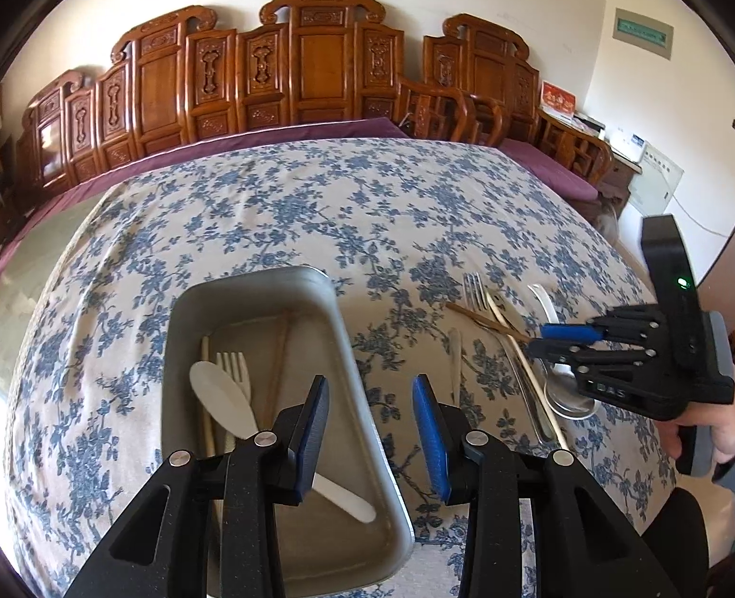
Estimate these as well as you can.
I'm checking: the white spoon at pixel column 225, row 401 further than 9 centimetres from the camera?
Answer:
yep
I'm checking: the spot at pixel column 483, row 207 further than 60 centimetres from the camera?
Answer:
nope
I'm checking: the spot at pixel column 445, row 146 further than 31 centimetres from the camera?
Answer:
yep
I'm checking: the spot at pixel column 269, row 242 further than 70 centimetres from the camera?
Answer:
nope
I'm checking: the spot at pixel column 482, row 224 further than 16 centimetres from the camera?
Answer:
yep
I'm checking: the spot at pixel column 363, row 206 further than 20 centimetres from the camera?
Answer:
yep
